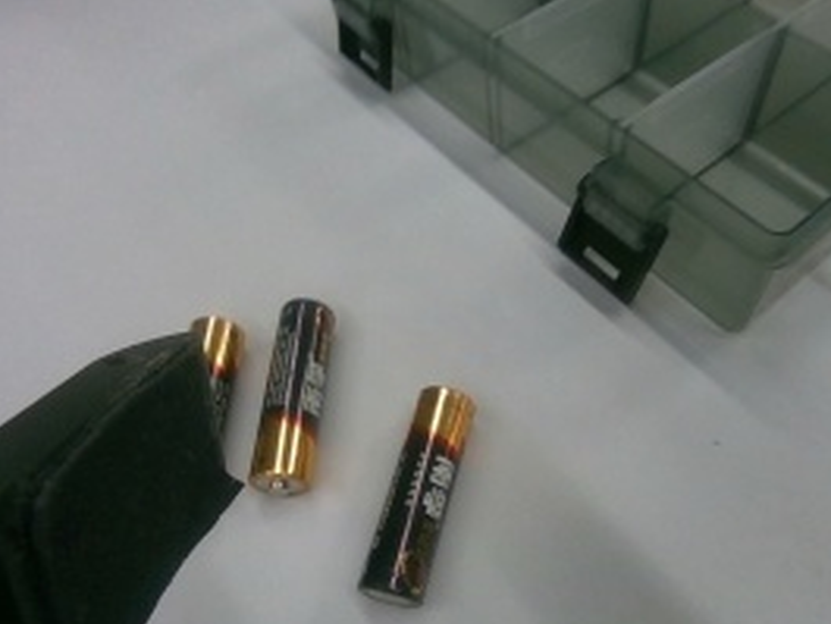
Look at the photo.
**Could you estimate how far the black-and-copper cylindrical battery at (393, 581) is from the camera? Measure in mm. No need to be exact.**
about 141mm

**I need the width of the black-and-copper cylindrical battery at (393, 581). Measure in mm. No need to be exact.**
about 13mm

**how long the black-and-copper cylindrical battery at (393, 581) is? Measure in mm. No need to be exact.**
about 50mm

